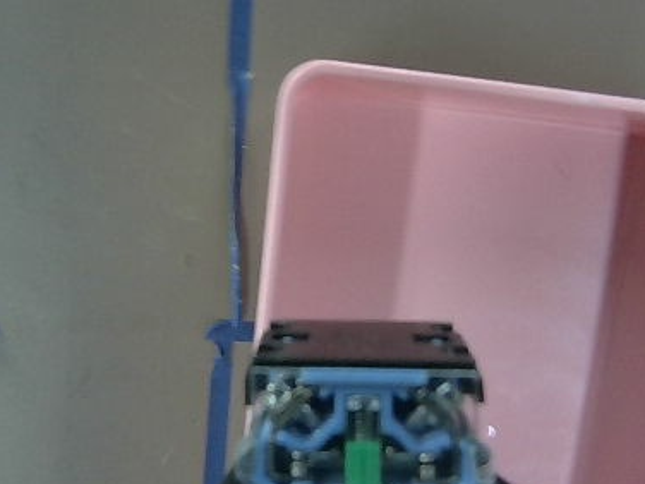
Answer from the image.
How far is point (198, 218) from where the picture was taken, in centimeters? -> 35.5 cm
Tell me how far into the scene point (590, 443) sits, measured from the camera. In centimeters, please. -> 39.4 cm
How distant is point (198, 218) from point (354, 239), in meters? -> 0.071 m
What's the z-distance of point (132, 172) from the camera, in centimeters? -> 34.8 cm
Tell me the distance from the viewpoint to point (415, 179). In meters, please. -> 0.361 m
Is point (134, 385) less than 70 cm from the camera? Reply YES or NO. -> YES
